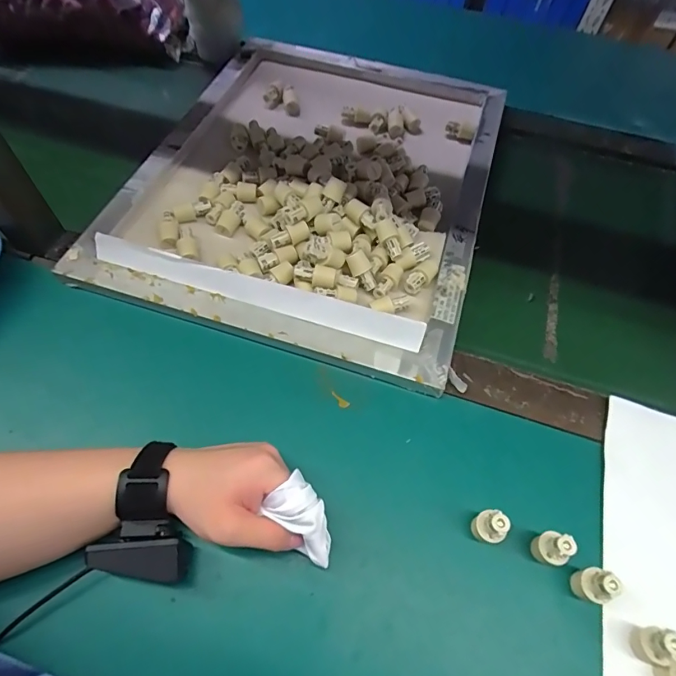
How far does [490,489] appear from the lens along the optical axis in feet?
1.284

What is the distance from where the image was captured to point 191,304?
1.472 feet

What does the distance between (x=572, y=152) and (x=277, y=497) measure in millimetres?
653

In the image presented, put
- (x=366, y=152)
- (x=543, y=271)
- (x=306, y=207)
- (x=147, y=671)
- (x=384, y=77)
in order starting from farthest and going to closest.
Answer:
1. (x=384, y=77)
2. (x=366, y=152)
3. (x=543, y=271)
4. (x=306, y=207)
5. (x=147, y=671)

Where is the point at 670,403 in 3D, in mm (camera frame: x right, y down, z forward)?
(334, 66, 448)

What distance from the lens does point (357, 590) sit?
35.1 cm

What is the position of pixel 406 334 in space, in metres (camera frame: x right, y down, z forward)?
(0.065, -0.003, 0.426)

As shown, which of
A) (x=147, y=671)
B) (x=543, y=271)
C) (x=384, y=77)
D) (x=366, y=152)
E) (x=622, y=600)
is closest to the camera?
(x=147, y=671)

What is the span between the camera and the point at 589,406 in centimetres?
43.3

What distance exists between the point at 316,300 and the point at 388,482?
0.597ft

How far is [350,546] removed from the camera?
0.370 m

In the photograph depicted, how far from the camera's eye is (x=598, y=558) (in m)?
0.363

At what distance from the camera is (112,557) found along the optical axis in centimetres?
32.2

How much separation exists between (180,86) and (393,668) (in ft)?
2.827

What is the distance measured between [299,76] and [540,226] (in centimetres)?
42.0

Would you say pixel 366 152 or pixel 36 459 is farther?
pixel 366 152

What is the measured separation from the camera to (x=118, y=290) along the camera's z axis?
0.453 m

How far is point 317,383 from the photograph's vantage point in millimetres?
432

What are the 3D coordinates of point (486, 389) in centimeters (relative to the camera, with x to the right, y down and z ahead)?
(14.6, 5.1, 43.6)

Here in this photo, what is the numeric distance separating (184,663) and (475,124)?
2.252ft

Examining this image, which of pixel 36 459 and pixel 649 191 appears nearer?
pixel 36 459

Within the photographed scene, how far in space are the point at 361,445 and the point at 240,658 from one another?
0.186m

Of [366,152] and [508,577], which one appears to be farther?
[366,152]
